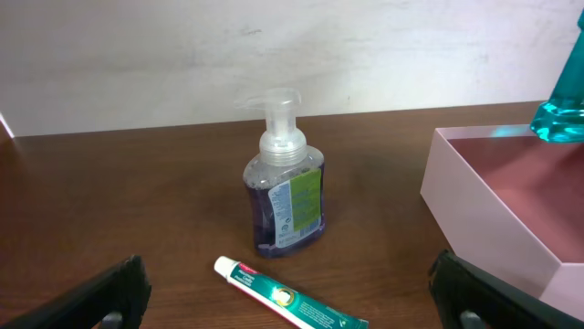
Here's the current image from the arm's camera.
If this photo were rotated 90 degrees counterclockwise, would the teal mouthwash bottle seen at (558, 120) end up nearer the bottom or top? top
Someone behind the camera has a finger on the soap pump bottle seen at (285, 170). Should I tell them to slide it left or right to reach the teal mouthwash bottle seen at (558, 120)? right
